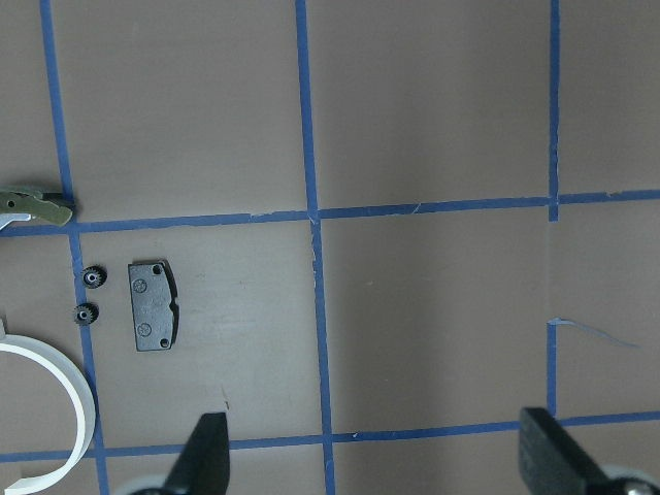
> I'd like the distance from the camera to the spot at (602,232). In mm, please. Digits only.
489
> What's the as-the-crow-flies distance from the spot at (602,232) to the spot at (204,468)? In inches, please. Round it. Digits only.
19
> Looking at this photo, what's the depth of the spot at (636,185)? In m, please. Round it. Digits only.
0.48
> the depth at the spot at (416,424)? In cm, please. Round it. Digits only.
51
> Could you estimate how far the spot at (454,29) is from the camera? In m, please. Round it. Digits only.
0.46
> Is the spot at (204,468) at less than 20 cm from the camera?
yes
